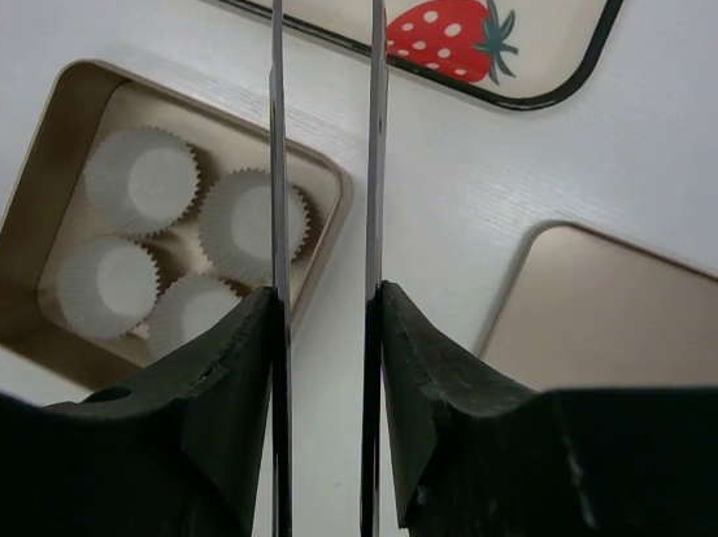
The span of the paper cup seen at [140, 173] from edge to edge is 71 millimetres.
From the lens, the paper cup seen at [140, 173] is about 345 millimetres away.
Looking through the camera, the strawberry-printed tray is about 318 millimetres away.
